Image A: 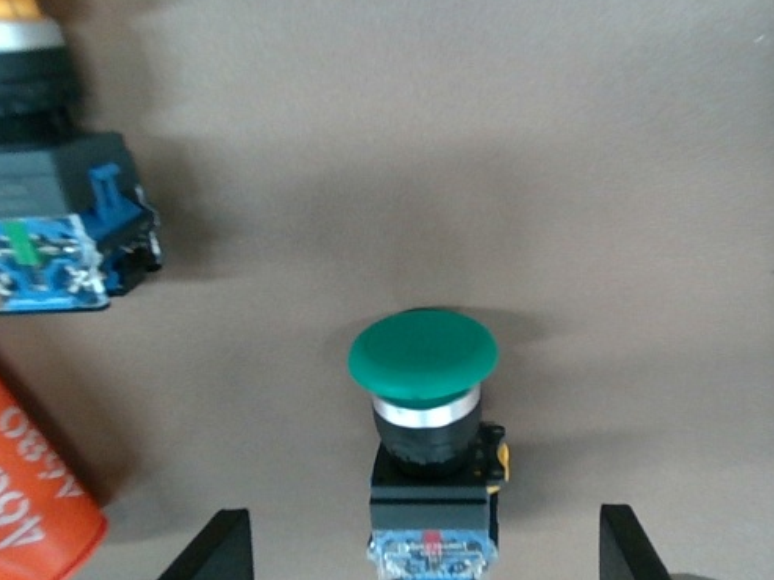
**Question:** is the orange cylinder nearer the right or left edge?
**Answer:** left

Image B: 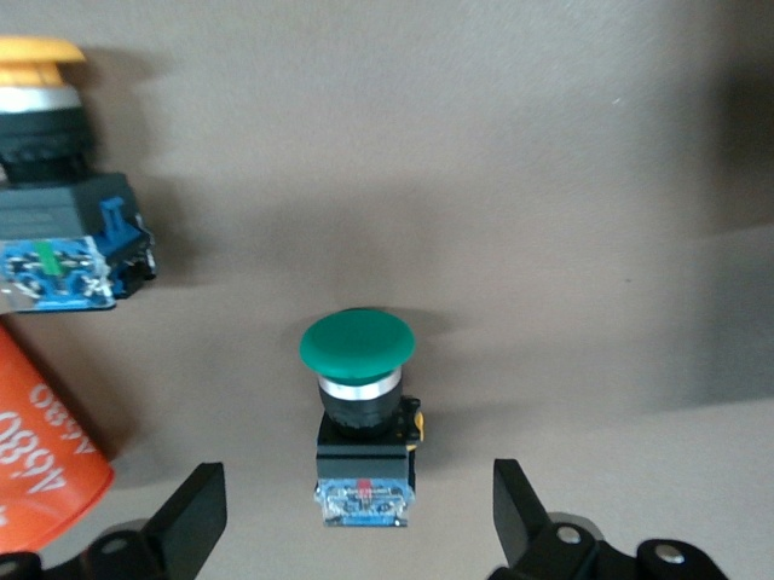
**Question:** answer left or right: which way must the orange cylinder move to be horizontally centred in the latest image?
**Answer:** right

